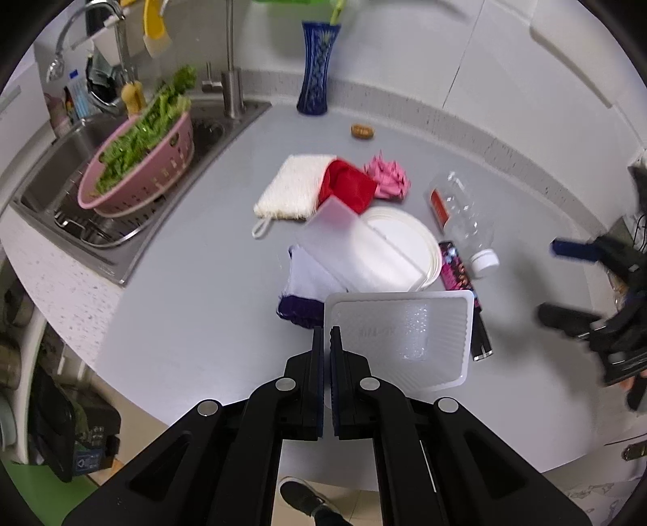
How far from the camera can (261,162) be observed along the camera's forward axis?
0.28 meters

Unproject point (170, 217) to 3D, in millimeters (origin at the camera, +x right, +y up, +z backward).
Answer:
(-170, 61, -229)

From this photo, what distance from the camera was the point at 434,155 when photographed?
341 millimetres

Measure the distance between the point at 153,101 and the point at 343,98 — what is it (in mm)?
336

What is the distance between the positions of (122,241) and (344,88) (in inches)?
16.97

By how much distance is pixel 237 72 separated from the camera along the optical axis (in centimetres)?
28.6

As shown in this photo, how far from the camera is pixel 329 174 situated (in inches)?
8.38

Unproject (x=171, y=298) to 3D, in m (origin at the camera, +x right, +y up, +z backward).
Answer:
(-0.137, -0.022, -0.189)

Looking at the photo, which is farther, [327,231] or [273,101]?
[273,101]

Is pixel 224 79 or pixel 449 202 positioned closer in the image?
pixel 449 202

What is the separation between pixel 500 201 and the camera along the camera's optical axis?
1.042 feet

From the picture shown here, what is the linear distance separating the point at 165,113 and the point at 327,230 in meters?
0.30

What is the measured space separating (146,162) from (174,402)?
0.27m

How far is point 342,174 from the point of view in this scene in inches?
8.43

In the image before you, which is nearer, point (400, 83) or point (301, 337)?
point (301, 337)

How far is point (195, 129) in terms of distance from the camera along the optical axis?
333mm

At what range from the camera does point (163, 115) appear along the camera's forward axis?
0.24m
